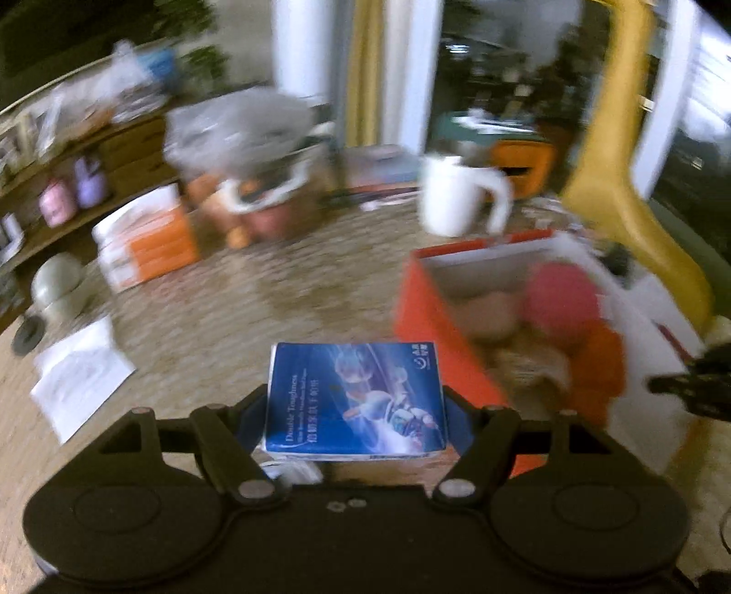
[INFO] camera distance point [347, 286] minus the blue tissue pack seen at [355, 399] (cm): 29
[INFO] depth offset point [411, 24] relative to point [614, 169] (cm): 44
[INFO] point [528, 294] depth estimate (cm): 31
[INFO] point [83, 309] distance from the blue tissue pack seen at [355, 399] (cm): 46
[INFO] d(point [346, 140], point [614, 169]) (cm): 129
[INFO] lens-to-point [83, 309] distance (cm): 37
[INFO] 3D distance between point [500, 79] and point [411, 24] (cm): 173
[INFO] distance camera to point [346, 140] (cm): 161
